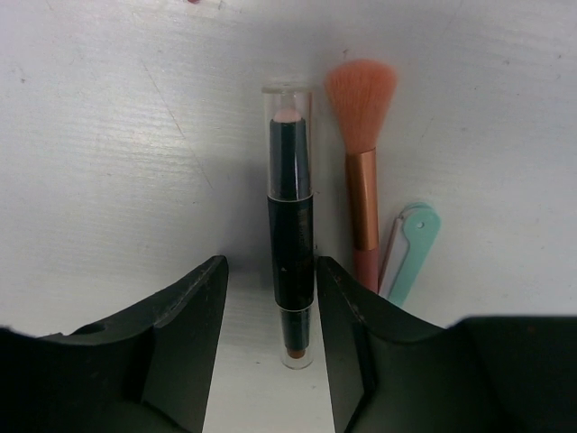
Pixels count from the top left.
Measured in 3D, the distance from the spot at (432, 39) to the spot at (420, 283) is 98 mm.
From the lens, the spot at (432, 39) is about 111 mm away.
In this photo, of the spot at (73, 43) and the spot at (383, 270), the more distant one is the spot at (383, 270).
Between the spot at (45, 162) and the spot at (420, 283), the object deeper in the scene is the spot at (420, 283).
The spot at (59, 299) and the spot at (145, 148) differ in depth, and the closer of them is the spot at (145, 148).
